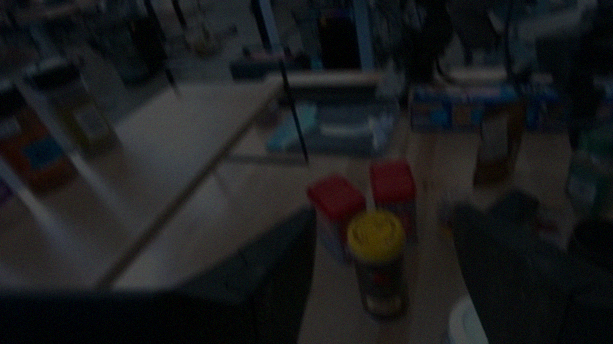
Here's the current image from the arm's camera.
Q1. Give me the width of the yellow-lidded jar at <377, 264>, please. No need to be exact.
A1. 0.04 m

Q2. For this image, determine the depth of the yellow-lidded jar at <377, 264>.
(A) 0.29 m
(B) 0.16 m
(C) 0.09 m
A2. (A)

